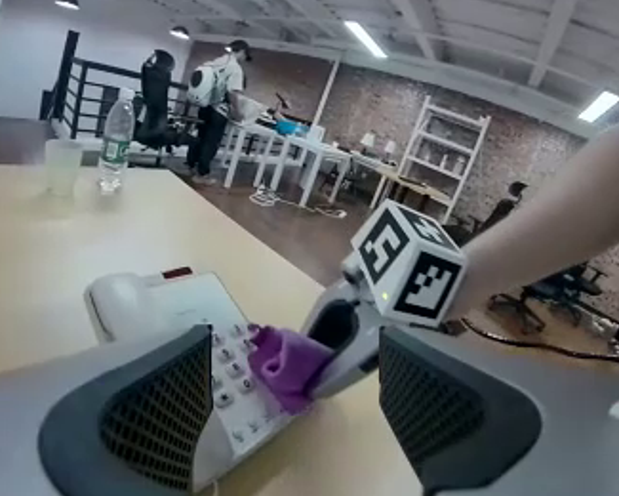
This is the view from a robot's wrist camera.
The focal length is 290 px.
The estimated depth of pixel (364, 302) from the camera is 28.4 cm.
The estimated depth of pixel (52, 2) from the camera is 256.5 cm.
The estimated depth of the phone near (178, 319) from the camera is 28.5 cm.
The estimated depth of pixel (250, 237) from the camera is 63.7 cm.
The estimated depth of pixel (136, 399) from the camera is 5.5 cm.
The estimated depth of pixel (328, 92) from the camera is 483.8 cm.
